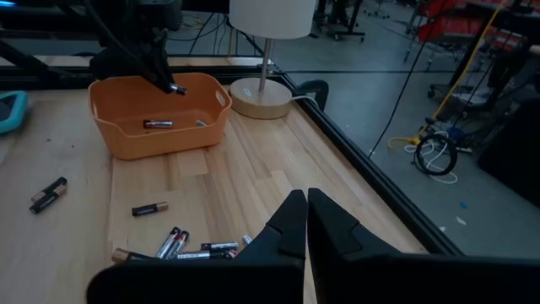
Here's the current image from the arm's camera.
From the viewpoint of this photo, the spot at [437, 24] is 10.9 feet away.
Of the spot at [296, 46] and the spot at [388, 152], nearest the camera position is the spot at [388, 152].
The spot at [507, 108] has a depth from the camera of 7.1 feet.
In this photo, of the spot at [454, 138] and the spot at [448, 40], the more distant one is the spot at [448, 40].
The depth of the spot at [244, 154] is 1.6 feet.
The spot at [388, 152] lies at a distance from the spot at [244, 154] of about 6.1 feet.
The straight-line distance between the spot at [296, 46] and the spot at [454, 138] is 7.9 feet.
